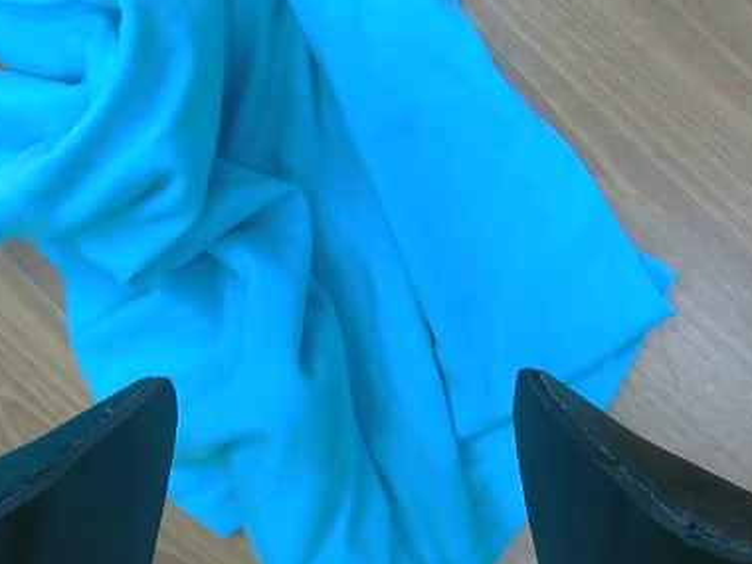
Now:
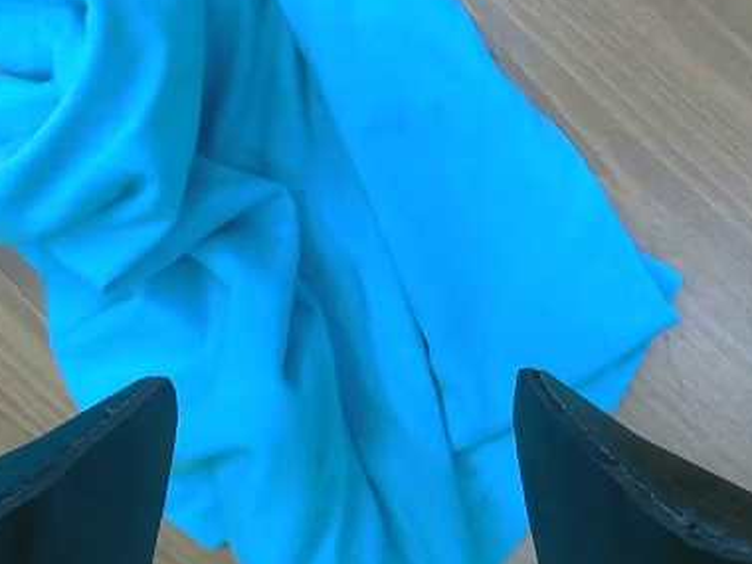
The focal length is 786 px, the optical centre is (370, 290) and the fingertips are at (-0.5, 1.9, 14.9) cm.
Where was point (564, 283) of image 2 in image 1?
[564, 279]
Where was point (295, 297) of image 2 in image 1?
[309, 291]
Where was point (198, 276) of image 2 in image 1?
[215, 271]
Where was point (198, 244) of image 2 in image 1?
[216, 240]
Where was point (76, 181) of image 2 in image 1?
[107, 177]
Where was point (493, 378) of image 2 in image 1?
[496, 369]
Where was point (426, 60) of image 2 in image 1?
[434, 67]
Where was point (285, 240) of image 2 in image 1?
[299, 237]
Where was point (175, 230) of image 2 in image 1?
[195, 226]
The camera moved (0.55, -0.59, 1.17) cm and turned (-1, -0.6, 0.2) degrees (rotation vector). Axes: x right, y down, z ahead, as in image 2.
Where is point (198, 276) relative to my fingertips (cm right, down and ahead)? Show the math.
In image 1: (215, 271)
Lens distortion: small
With the camera's turn undone = (215, 271) rotated by (1, 0.6, -0.2) degrees = (223, 258)
Disparity in x = 223 - 198 = 25 px
Pixels from centre = 223 - 370 = -147 px
Depth = (focal length · move right - pixels from centre · move ahead) / disparity = (786 · 0.55 - (-147) · 1.17) / 25 = (432.3 - (-171.99)) / 25 = 604.29 / 25 = 24.2 cm
Right of the camera = (x - centre x) · depth / focal length = (198 - 370) · 24.2 / 786 = -5.3 cm
Down from the camera = (y - centre y) · depth / focal length = (276 - 290) · 24.2 / 786 = -0.4 cm
From the fingertips = (right, down, depth) - fingertips = (-5.3, -0.4, 24.2) - (-0.5, 1.9, 14.9) = (-4.8, -2.3, 9.3) cm
Is that point where the fingertips would close? no
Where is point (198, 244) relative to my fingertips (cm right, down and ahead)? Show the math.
In image 1: (216, 240)
Lens distortion: small
With the camera's turn undone = (216, 240) rotated by (1, 0.6, -0.2) degrees = (224, 227)
Disparity in x = 224 - 198 = 26 px
Pixels from centre = 224 - 370 = -146 px
Depth = (focal length · move right - pixels from centre · move ahead) / disparity = (786 · 0.55 - (-146) · 1.17) / 26 = (432.3 - (-170.82)) / 26 = 603.12 / 26 = 23.2 cm
Right of the camera = (x - centre x) · depth / focal length = (198 - 370) · 23.2 / 786 = -5.1 cm
Down from the camera = (y - centre y) · depth / focal length = (244 - 290) · 23.2 / 786 = -1.4 cm
From the fingertips = (right, down, depth) - fingertips = (-5.1, -1.4, 23.2) - (-0.5, 1.9, 14.9) = (-4.6, -3.3, 8.3) cm
Is that point where the fingertips would close? no
